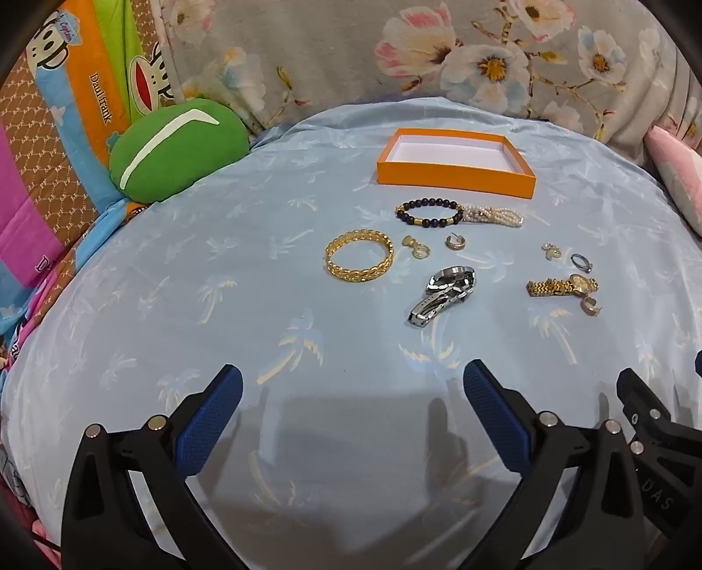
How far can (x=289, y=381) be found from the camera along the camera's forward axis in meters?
0.149

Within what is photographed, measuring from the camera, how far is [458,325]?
0.532 feet

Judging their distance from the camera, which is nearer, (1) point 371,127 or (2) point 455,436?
(2) point 455,436

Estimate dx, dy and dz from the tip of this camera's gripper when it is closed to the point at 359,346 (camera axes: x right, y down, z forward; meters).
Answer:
(0.006, 0.003, 0.031)

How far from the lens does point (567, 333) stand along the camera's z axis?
5.47 inches

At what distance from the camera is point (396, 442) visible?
116mm

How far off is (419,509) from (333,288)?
0.157 metres

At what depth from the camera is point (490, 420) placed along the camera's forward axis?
80 mm

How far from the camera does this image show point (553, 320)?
14.9cm

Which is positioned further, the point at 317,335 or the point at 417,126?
the point at 417,126

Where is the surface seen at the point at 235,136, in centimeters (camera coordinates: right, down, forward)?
(-27.6, -35.5, 53.3)

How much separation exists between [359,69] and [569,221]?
20.49 inches

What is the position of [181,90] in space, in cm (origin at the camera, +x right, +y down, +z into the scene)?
(-47.0, -54.1, 48.9)

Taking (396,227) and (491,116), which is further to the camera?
(491,116)

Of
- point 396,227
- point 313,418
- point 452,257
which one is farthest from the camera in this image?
point 396,227

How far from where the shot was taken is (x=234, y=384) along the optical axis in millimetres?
103

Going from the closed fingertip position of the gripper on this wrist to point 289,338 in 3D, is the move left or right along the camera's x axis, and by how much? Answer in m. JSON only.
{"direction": "left", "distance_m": 0.040}

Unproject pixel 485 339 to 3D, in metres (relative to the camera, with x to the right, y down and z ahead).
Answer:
(0.084, 0.034, 0.151)

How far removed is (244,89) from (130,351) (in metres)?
0.635

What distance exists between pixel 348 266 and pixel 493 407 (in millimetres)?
159

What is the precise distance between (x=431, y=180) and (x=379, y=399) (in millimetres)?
273

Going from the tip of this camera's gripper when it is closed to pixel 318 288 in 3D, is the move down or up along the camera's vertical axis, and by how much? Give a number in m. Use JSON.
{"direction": "up", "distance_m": 0.032}

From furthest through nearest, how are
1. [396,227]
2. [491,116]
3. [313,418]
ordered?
[491,116] > [396,227] > [313,418]

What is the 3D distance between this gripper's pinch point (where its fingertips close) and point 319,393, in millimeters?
33

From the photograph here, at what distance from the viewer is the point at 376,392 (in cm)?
13.8

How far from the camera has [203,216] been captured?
13.49 inches

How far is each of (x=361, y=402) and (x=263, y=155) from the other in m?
0.514
